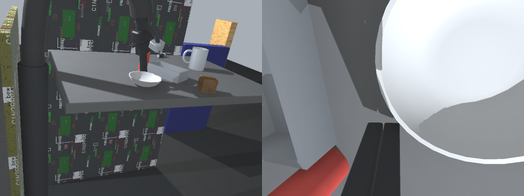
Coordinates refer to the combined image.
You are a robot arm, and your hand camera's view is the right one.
Depth to the cylinder seen at column 316, row 177, please.
A. 143 mm B. 667 mm C. 399 mm D. 239 mm
=> A
In the actual world, the bowl seen at column 456, row 75 is how far from the cylinder seen at column 316, row 177?
A. 532 mm B. 332 mm C. 208 mm D. 130 mm
=> D
distance camera the point at column 332, row 75
A. 147 mm B. 83 mm
=> A
How far is the bowl seen at column 456, row 75 from where the picture was taken?
A. 111 mm B. 72 mm
=> A
Find the distance between the point at column 402, row 10 and the camera.
A. 50 mm B. 94 mm C. 179 mm D. 26 mm
=> B
